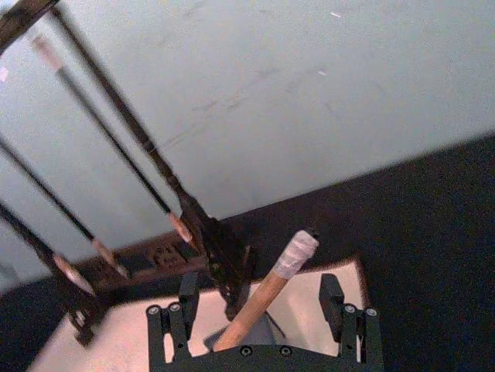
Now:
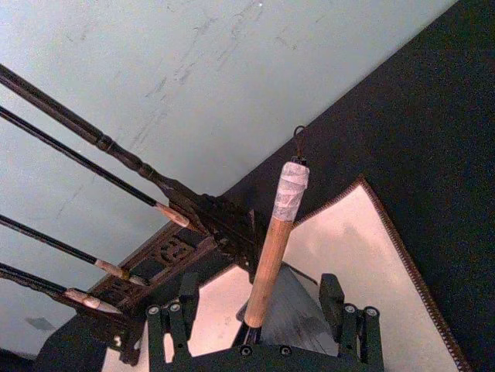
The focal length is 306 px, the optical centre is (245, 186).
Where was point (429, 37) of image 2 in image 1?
[457, 154]
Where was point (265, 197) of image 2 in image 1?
[264, 237]
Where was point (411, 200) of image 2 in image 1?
[394, 294]
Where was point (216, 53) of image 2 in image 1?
[268, 98]
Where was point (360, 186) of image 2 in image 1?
[353, 263]
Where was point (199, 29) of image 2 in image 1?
[261, 73]
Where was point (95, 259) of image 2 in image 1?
[92, 236]
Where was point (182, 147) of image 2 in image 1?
[206, 164]
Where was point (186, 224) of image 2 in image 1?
[189, 239]
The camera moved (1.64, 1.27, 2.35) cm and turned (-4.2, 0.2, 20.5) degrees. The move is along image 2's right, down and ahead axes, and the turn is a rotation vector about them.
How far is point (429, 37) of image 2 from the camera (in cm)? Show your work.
Same point in image 1: (457, 154)
Lens distortion: small
Without the rotation = (457, 154) rotated by (4.2, -0.2, -20.5) degrees = (430, 58)
Parallax in y = 58 - 37 = 21 px
Pixels from centre = 58 - 186 = -128 px
Depth = (focal length * move down - pixels from centre * move ahead) / parallax = (306 * 1.27 - (-128) * 2.35) / 21 = (388.62 - (-300.8)) / 21 = 689.42 / 21 = 32.8 cm
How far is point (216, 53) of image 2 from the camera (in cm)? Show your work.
Same point in image 1: (268, 98)
Lens distortion: small
Without the rotation = (268, 98) rotated by (4.2, -0.2, -20.5) degrees = (230, 71)
Parallax in y = 71 - 53 = 18 px
Pixels from centre = 71 - 186 = -115 px
Depth = (focal length * move down - pixels from centre * move ahead) / parallax = (306 * 1.27 - (-115) * 2.35) / 18 = (388.62 - (-270.25)) / 18 = 658.87 / 18 = 36.6 cm
